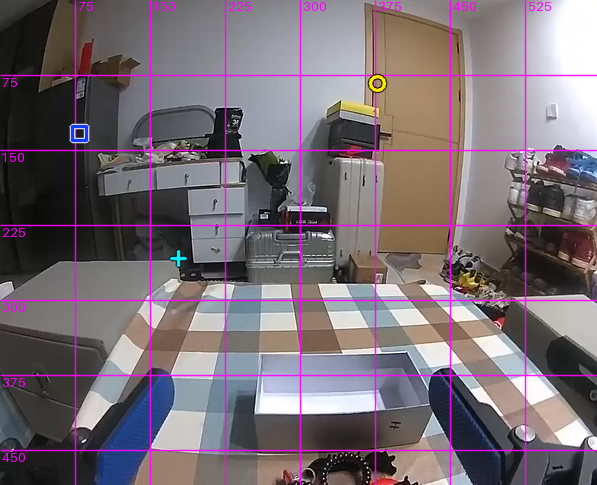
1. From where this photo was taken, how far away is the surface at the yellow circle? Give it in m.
2.06 m
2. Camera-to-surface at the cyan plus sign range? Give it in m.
1.88 m
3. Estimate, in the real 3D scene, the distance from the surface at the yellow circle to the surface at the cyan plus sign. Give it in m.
1.95 m
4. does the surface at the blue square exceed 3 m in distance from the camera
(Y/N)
N
